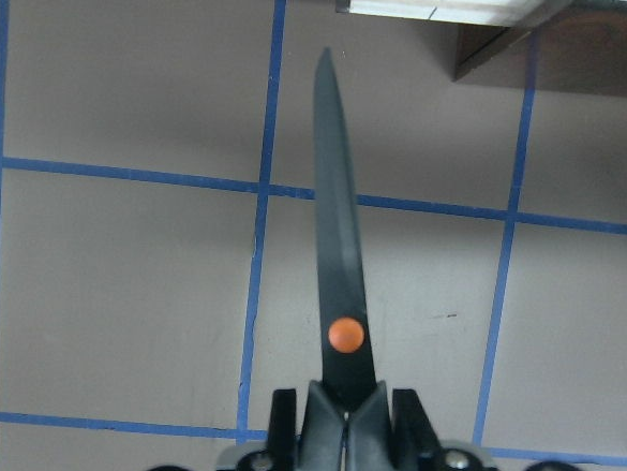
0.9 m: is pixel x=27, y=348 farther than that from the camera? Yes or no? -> No.
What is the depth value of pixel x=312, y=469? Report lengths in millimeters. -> 137 mm.
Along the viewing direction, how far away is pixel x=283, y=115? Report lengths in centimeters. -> 45.3 cm.
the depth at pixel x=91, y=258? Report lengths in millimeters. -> 456 mm.
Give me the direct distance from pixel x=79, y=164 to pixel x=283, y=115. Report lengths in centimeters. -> 18.9 cm.
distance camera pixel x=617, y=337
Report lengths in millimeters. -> 501 mm.
